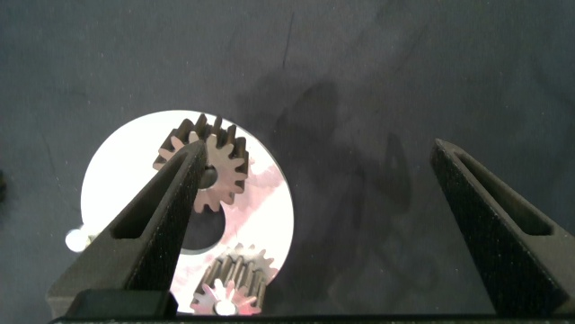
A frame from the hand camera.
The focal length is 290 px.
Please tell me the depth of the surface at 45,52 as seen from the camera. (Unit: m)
Approx. 0.175 meters

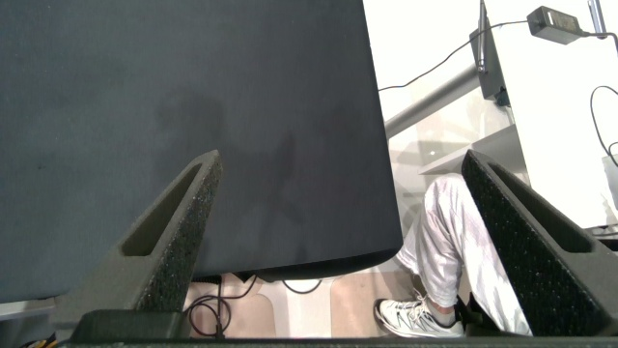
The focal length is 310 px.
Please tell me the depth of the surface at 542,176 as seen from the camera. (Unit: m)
Approx. 0.535 meters

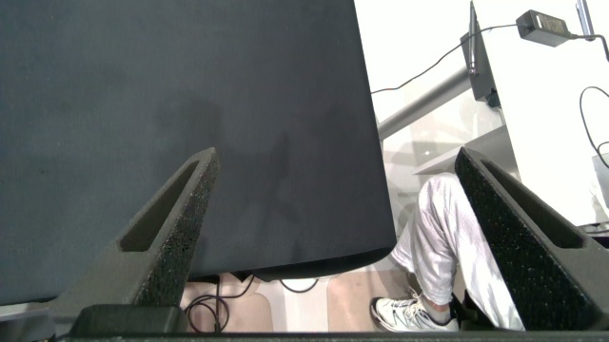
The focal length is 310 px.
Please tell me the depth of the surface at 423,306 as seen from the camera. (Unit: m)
Approx. 0.951 meters

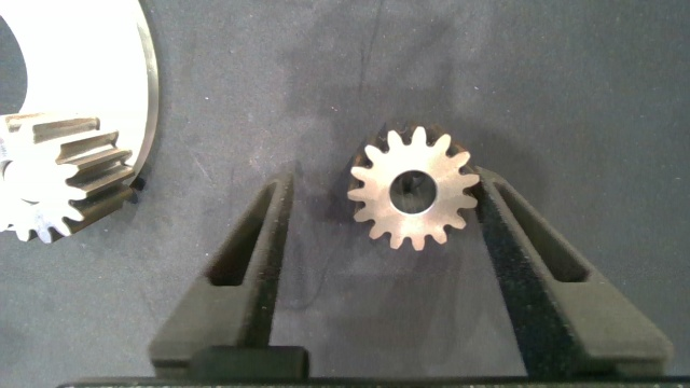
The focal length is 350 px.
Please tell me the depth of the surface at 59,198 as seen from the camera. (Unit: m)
Approx. 0.110 meters

